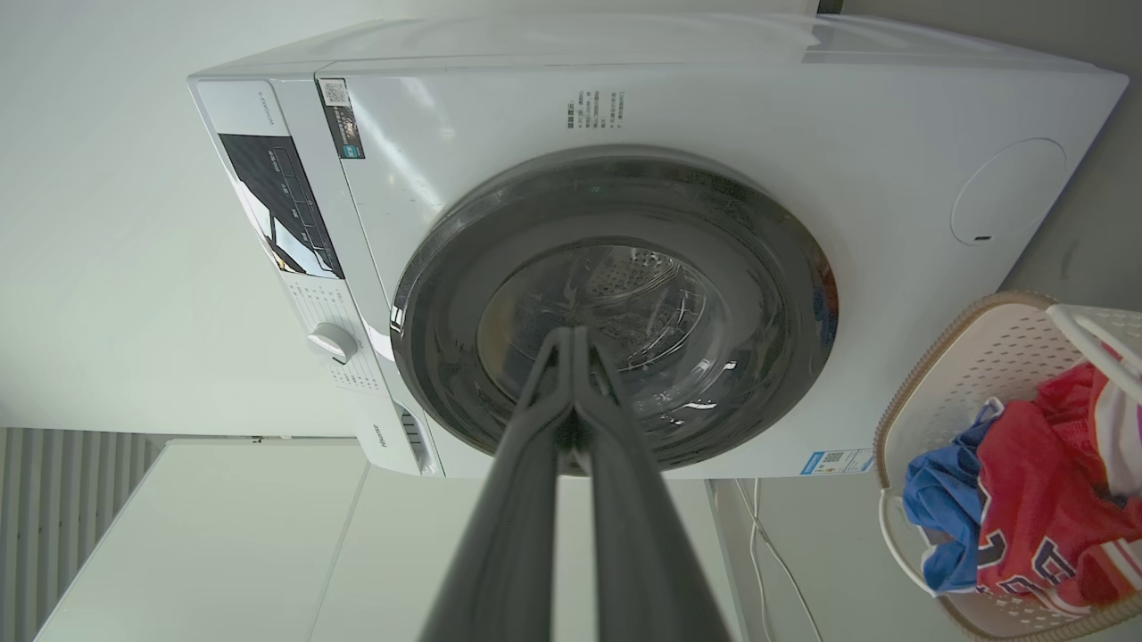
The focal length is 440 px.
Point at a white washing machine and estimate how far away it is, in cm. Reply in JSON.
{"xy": [735, 188], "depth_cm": 35.8}
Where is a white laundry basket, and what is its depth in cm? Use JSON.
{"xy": [1021, 337], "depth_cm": 40.7}
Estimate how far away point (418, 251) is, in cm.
39.4
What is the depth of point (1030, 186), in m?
0.405
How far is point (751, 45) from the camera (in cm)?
39.1
